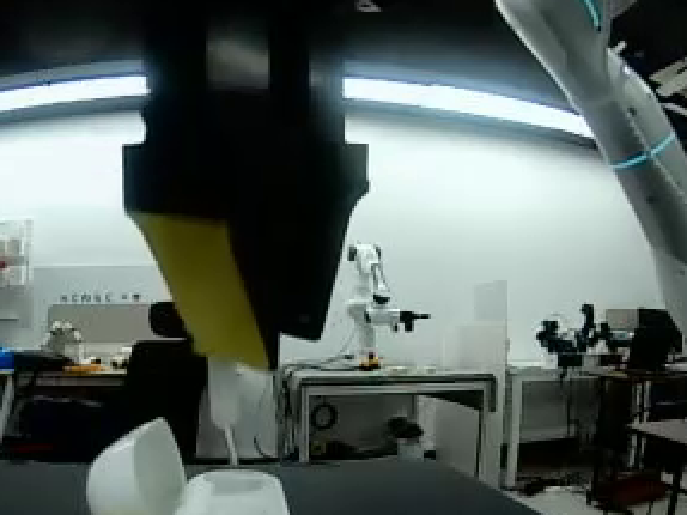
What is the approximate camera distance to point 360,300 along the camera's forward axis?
2.830 meters

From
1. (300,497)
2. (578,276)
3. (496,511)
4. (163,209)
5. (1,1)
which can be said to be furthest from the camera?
(578,276)

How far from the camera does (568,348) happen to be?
2.799 meters

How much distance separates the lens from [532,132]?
3.821m

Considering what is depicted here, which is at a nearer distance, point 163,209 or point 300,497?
point 163,209

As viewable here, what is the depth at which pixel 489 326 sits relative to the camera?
293.3 cm

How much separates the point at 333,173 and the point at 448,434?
3232 mm

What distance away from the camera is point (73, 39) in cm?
276.2

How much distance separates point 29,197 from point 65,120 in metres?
0.607

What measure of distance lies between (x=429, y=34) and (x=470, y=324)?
1.972 metres

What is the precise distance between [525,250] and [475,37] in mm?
1571

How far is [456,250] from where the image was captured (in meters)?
3.419

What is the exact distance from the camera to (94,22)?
2803 mm

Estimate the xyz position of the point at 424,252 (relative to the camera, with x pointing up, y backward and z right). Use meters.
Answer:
(0.041, -3.364, 0.545)

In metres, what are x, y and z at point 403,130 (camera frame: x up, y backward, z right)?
(0.915, -3.556, 0.449)

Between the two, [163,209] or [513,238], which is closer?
[163,209]

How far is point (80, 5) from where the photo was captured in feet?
9.006

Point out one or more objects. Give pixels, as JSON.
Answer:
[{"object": "lid", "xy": [137, 485]}, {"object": "small white earbud", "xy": [228, 398]}]
